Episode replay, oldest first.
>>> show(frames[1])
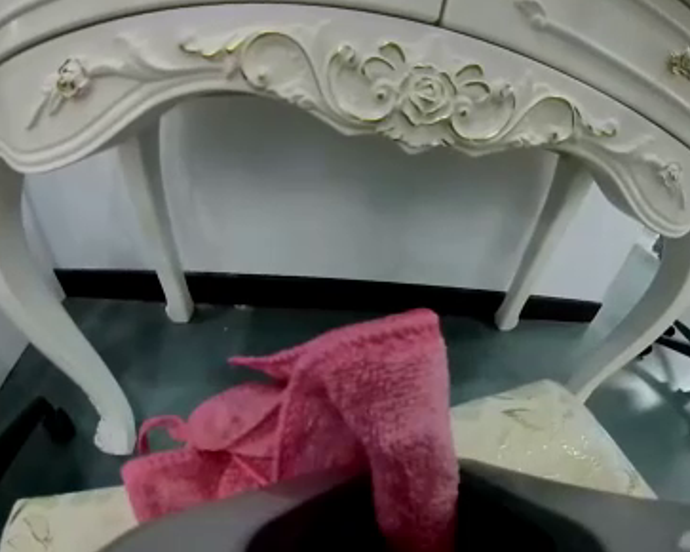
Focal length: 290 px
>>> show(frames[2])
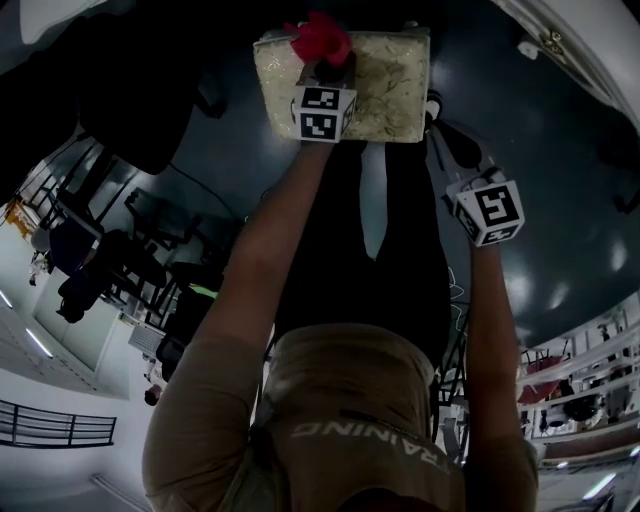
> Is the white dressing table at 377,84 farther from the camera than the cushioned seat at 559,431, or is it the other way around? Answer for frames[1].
Looks like the white dressing table.
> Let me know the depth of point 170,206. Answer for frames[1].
Roughly 27.4 in from the viewpoint.
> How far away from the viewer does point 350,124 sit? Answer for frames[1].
7.9 in, roughly.
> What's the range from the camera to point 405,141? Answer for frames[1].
That's 8.1 in.
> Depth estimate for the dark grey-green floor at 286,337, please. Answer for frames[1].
Somewhere near 29.8 in.
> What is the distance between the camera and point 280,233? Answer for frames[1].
Around 28.9 in.
